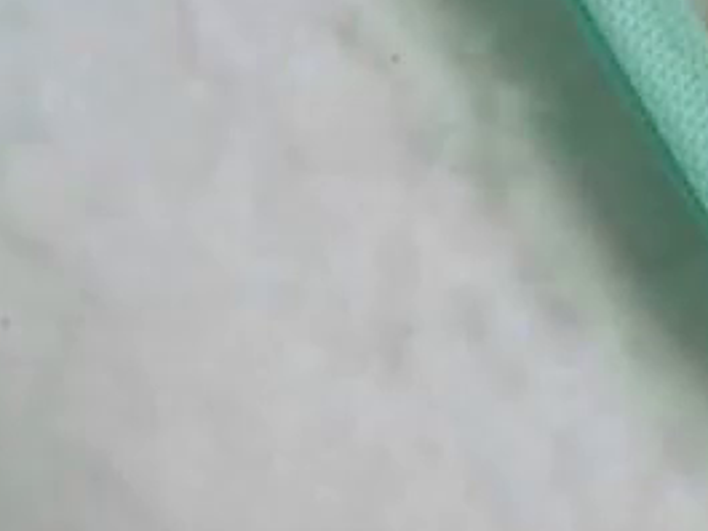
Question: In three-dimensional space, how far apart are the spot at (207, 222) and the spot at (679, 318) (cm)? No need to be exact. Say it as you would aloud.
Answer: seven centimetres

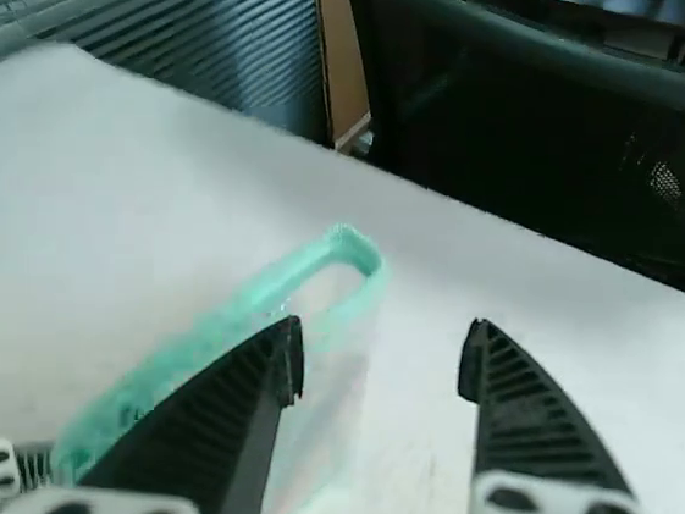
Question: In three-dimensional space, how far apart are the spot at (532, 332) and the spot at (166, 68) (cm)? No need to be exact. Say it as you would aloud.
Answer: seventy-six centimetres

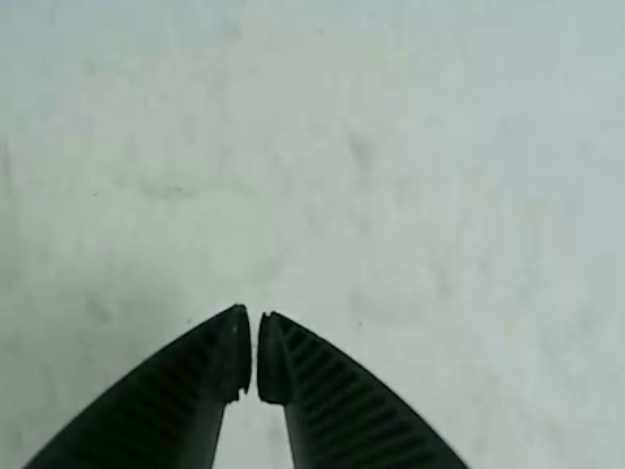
Question: In three-dimensional space, how far apart are the spot at (313, 26) and the spot at (393, 422) (cm)? No need to be exact. Say it as you would aloud.
Answer: twenty centimetres

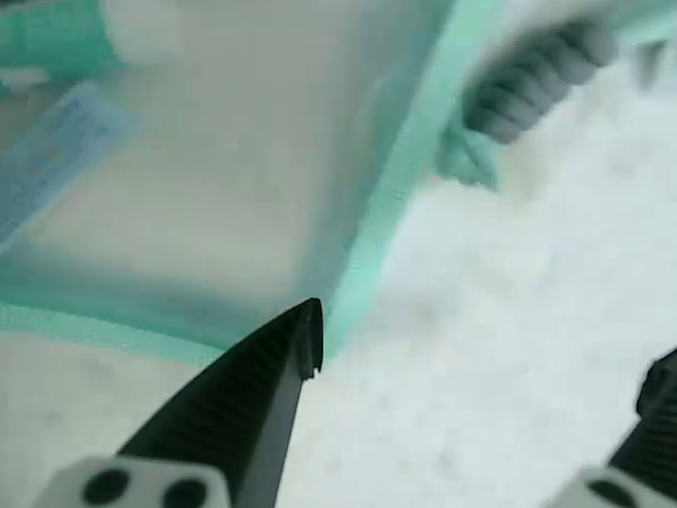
Question: In three-dimensional space, how far apart are the spot at (548, 461) and the spot at (171, 128) (cm)? No need to be exact. Say it as you would aloud.
Answer: seventeen centimetres

